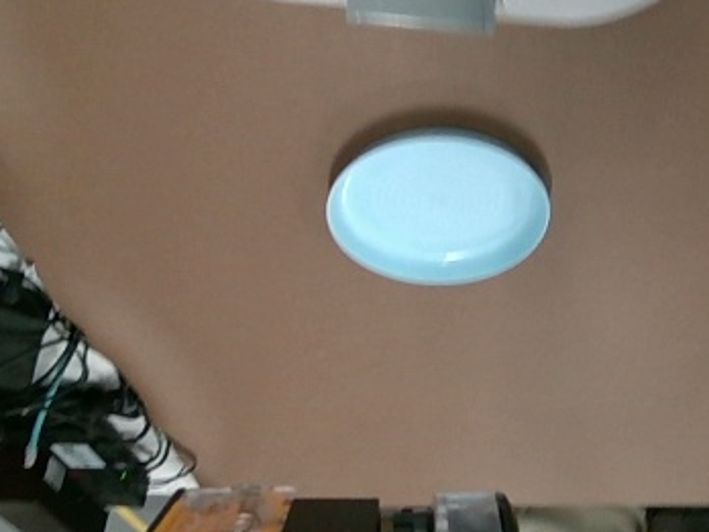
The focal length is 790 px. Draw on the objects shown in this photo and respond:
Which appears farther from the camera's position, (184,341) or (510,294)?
(184,341)

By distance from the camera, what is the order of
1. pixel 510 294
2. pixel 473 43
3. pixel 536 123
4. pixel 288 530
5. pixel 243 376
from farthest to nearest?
pixel 243 376 → pixel 510 294 → pixel 536 123 → pixel 473 43 → pixel 288 530

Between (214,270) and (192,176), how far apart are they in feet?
0.439

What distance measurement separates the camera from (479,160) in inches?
24.77

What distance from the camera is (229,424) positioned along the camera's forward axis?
1.066 metres

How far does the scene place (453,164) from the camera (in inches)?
25.02

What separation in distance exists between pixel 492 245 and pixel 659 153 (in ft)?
0.553

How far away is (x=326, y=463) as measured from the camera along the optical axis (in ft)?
3.774

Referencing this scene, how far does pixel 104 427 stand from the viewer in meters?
1.050

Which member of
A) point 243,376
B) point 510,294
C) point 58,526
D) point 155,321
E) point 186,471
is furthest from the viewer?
point 186,471

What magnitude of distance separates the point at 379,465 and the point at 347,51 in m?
0.737

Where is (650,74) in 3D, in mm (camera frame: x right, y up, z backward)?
(211, 136, -552)

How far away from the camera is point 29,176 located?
0.683 meters

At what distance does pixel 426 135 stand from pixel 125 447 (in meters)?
0.708

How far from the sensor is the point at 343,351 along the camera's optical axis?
2.911 ft

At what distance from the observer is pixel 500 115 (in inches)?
23.41

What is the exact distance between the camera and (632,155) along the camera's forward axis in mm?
617

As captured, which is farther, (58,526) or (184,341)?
(58,526)

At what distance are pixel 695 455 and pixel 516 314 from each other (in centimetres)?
44.2

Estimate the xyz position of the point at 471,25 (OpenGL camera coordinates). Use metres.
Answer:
(0.052, 0.105, -0.345)

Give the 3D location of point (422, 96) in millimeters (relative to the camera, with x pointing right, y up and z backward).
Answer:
(51, 125, -585)

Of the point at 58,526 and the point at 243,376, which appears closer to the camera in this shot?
the point at 243,376
